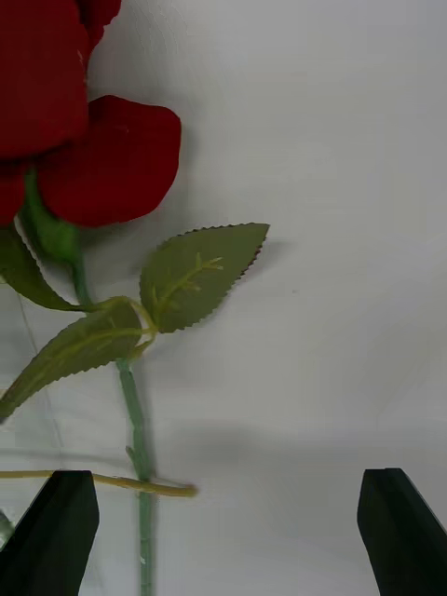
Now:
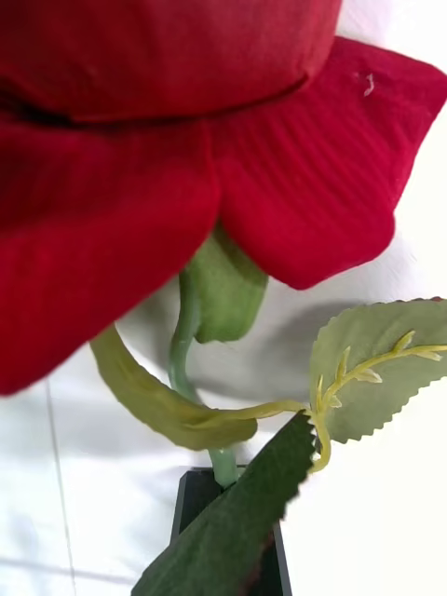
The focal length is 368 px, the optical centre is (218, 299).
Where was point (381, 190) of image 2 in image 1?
[161, 178]
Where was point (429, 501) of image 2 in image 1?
[273, 369]
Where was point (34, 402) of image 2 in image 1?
[21, 336]
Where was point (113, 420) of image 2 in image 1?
hidden
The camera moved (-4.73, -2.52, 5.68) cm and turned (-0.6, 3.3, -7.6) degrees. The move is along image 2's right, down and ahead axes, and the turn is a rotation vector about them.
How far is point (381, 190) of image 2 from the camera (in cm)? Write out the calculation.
In image 1: (161, 178)
Lens distortion: small
With the camera's turn undone = (161, 178) rotated by (0.6, -3.3, 7.6) degrees = (156, 165)
Parallax in x = 156 - 381 = -225 px
Pixels from centre = 156 - 218 = -62 px
Depth = (focal length * move right - pixels from centre * move ahead) / parallax = (368 * (-4.73) - (-62) * 5.68) / (-225) = (-1740.64 - (-352.16)) / (-225) = -1388.48 / (-225) = 6.2 cm
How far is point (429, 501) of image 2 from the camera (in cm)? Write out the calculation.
In image 1: (273, 369)
Lens distortion: small
With the camera's turn undone = (273, 369) rotated by (0.6, -3.3, 7.6) degrees = (242, 370)
Parallax in x = 242 - 429 = -187 px
Pixels from centre = 242 - 218 = 24 px
Depth = (focal length * move right - pixels from centre * move ahead) / parallax = (368 * (-4.73) - 24 * 5.68) / (-187) = (-1740.64 - 136.32) / (-187) = -1876.96 / (-187) = 10.0 cm
